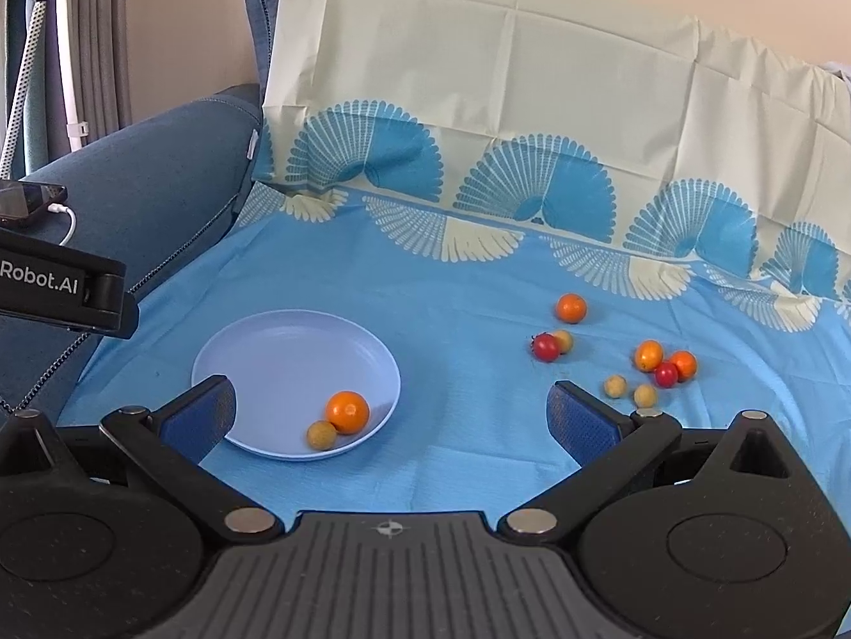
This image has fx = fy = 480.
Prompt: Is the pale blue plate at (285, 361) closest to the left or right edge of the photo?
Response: left

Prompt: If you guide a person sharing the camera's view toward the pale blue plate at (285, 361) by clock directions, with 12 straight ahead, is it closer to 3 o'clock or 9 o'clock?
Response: 9 o'clock

